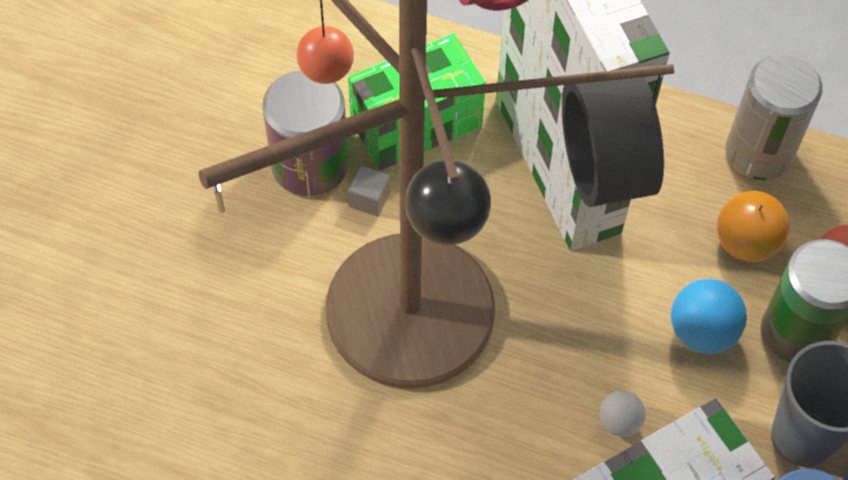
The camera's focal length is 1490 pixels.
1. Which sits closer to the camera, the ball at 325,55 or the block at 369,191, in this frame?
The ball
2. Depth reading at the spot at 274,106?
1.33 metres
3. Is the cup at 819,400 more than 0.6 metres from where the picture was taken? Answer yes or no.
Yes
